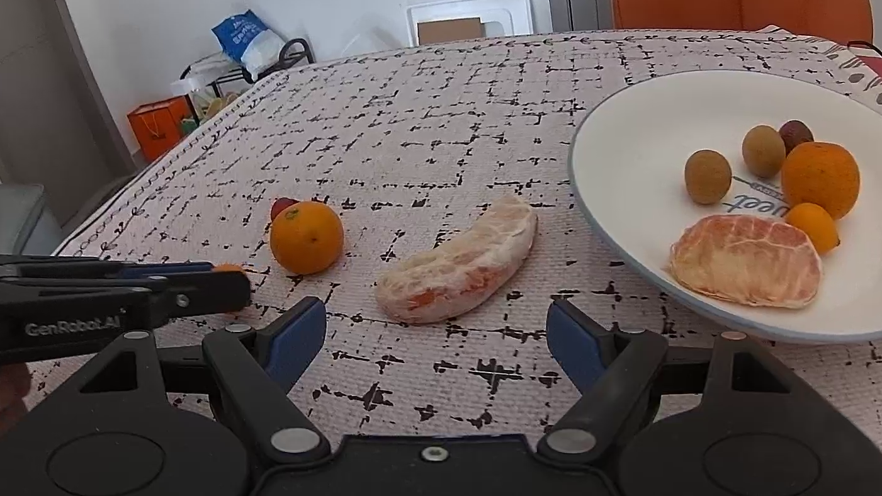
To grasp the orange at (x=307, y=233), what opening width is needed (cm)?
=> 4 cm
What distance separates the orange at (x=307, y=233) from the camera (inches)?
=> 9 in
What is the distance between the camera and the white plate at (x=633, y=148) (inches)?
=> 9 in
